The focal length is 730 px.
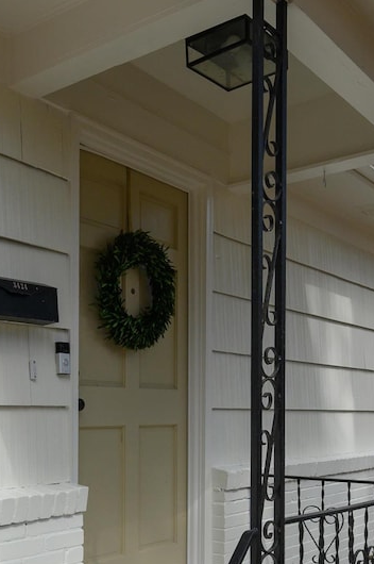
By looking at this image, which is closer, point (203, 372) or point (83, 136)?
point (83, 136)

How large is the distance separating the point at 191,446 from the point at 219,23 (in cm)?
201

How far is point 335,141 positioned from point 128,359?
1.46m

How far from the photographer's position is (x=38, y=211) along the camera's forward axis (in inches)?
108

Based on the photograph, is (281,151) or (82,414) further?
(82,414)

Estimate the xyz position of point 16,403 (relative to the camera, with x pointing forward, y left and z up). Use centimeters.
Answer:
(255, 61, -43)

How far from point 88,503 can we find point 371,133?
212 cm

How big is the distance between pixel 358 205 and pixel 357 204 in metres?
0.02

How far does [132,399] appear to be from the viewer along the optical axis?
326 cm

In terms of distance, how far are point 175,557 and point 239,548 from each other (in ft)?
5.51

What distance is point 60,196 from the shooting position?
2851 millimetres

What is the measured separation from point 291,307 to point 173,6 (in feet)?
8.44

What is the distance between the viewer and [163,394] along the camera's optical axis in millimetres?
3449

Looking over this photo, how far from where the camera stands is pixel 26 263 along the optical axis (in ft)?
8.72

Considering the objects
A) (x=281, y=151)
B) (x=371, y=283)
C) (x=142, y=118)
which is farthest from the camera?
(x=371, y=283)

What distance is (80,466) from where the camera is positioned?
297 centimetres

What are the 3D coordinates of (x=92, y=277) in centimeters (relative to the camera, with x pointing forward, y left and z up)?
(312, 40, 2)

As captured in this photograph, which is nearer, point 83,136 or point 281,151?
point 281,151

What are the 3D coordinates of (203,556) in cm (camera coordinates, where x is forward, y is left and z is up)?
(349, -8, -134)

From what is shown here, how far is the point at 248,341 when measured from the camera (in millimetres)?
4028

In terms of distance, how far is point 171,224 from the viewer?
3.64 metres

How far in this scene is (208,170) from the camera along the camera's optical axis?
380 cm

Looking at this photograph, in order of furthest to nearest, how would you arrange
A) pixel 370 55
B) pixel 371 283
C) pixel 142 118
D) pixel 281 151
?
1. pixel 371 283
2. pixel 142 118
3. pixel 370 55
4. pixel 281 151
